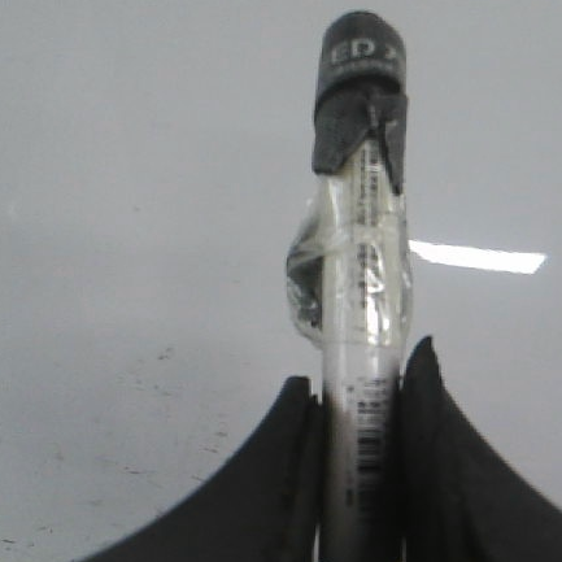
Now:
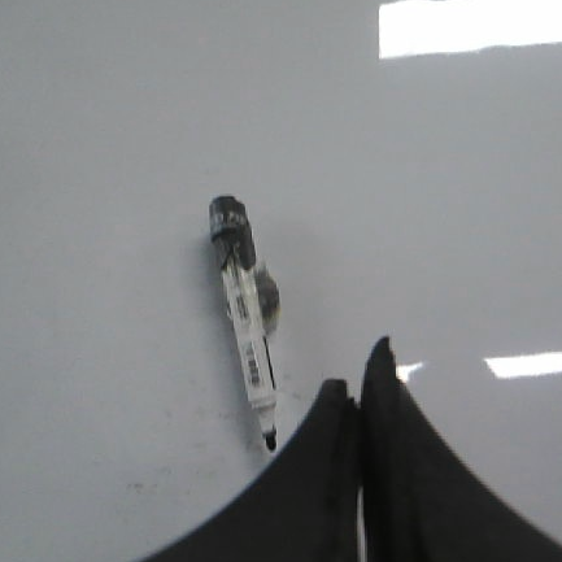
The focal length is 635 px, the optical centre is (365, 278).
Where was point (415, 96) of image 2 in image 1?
[492, 62]
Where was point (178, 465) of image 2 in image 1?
[93, 496]
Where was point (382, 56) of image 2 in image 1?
out of view
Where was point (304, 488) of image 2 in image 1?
on the gripper
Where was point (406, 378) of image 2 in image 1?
hidden
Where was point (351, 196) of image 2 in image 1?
hidden
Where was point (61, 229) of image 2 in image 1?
out of view
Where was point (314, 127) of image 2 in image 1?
hidden
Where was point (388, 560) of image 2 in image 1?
on the gripper
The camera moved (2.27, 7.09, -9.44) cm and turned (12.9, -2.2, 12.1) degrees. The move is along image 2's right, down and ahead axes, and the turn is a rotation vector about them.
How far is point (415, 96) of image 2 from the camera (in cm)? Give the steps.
Same point in image 1: (492, 62)
Lens distortion: small
With the camera's turn undone = (492, 62) rotated by (-12.9, 2.2, -12.1) degrees = (479, 188)
Parallax in y = 188 − 96 = 92 px
Pixels from centre = 188 − 278 = -90 px
Depth = (focal length × move down − pixels from centre × move ahead) / parallax = (635 × 7.09 − (-90) × (-9.44)) / 92 = (4502.15 − 849.6) / 92 = 3652.55 / 92 = 39.7 cm
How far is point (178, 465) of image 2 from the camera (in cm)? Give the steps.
Same point in image 1: (93, 496)
Lens distortion: small
With the camera's turn undone = (93, 496) rotated by (-12.9, 2.2, -12.1) degrees = (163, 725)
Parallax in y = 725 − 465 = 260 px
Pixels from centre = 725 − 278 = 447 px
Depth = (focal length × move down − pixels from centre × move ahead) / parallax = (635 × 7.09 − 447 × (-9.44)) / 260 = (4502.15 − (-4219.68)) / 260 = 8721.83 / 260 = 33.5 cm
